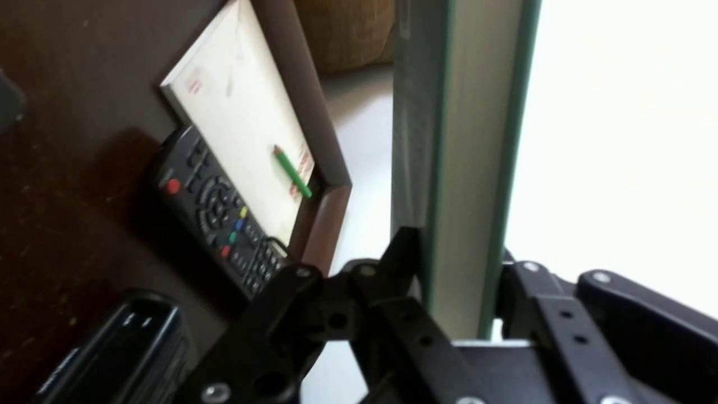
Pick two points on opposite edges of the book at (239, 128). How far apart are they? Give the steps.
Physical size ≈ 19.3 cm
Edges: (201, 33), (286, 244)
Size in pixels = √((286 − 201)² + (244 − 33)²) = 227 px
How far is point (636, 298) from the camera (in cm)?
10.9
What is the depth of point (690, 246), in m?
0.506
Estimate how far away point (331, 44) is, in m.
0.628
